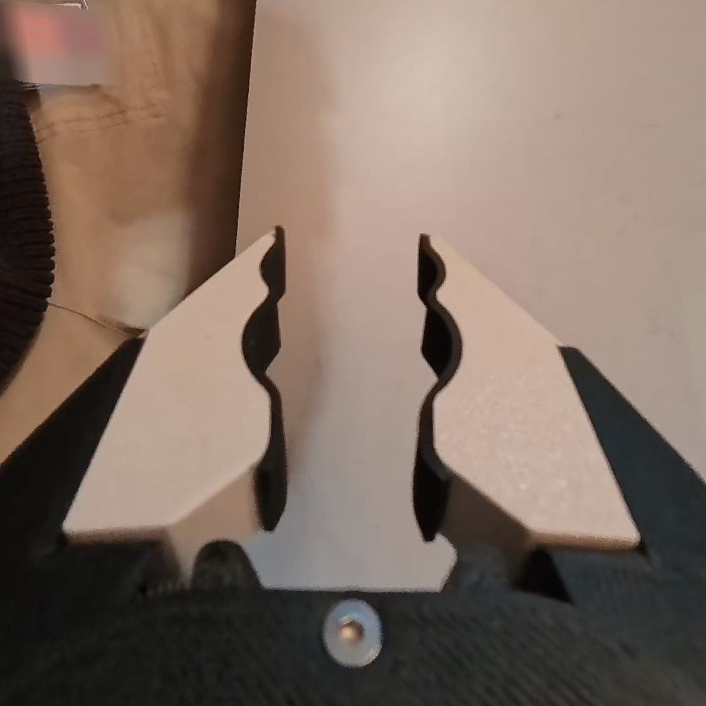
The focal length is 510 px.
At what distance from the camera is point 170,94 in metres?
0.279

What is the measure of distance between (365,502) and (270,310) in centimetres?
12.4

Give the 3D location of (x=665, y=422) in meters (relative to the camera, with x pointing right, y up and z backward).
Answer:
(0.145, -0.029, -0.245)

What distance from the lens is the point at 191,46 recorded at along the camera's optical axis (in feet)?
0.929

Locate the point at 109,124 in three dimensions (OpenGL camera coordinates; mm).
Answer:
(-137, 130, -269)

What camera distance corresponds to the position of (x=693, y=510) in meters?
0.069

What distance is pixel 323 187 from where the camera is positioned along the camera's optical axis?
22.0 cm

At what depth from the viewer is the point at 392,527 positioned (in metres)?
0.212

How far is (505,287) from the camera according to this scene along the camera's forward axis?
0.234 m

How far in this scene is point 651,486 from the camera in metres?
0.071

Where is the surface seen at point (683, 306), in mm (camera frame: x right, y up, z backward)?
(166, 26, -255)

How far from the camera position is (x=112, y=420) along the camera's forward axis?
0.079 metres

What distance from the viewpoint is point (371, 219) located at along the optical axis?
0.224 meters
